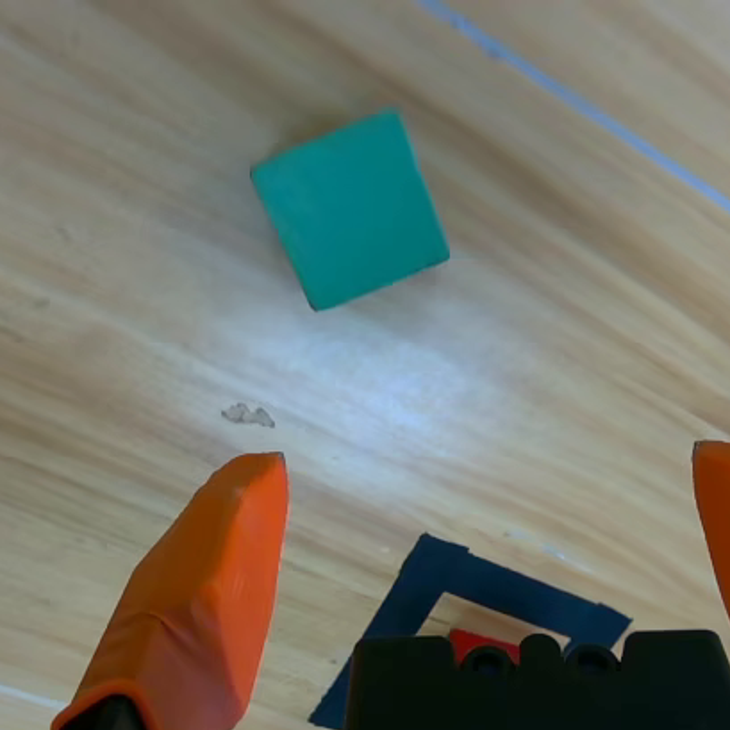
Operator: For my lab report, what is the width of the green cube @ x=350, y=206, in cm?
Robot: It's about 3.9cm across.
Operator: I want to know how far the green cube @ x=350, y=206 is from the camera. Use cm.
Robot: Somewhere near 17.9cm.
